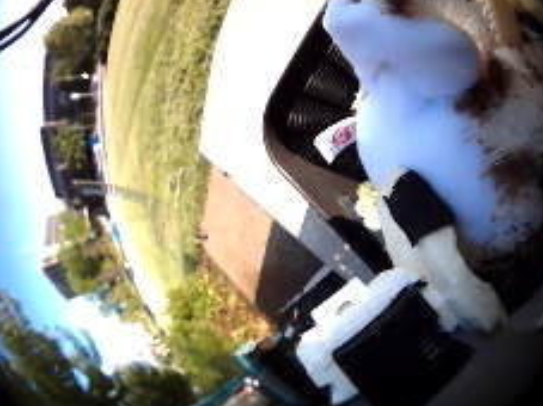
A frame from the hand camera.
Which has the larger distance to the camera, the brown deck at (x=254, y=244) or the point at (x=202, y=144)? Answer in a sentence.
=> The brown deck at (x=254, y=244), it's more distant.
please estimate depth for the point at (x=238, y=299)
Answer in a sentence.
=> That's 75 inches.
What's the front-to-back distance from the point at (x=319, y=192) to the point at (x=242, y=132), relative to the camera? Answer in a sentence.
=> My estimate is 8 inches.
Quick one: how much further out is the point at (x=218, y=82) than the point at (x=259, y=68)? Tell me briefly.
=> Close to 3 inches.
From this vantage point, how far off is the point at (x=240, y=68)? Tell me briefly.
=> About 12 inches from the camera.
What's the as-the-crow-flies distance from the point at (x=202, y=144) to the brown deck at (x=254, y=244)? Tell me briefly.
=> Around 41 inches.
